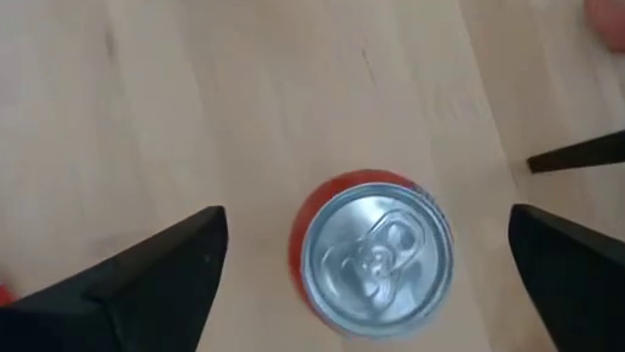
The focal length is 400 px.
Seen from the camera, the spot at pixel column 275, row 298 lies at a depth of 25.8 cm.
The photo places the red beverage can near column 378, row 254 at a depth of 13.6 cm.
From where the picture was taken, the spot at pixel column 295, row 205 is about 26.2 cm away.
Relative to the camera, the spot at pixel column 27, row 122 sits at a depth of 26.6 cm.
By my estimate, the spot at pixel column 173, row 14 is 27.0 cm from the camera.
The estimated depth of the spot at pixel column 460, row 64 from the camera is 26.7 cm.
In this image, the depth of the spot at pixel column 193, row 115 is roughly 26.6 cm.
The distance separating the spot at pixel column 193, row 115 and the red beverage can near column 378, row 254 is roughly 17.7 cm.
